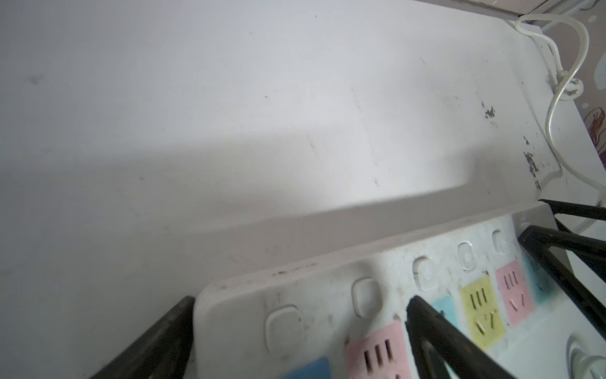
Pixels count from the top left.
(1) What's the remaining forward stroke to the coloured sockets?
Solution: 2.0 centimetres
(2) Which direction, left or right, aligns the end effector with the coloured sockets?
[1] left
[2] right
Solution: 2
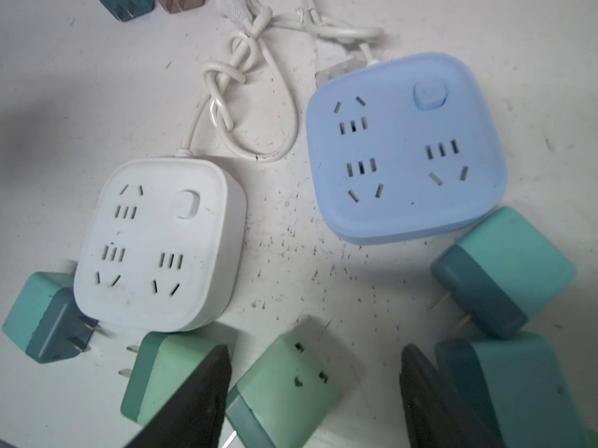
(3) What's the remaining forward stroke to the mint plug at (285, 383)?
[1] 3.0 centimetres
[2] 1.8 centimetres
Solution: 2
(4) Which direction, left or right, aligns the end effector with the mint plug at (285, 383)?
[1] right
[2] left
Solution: 2
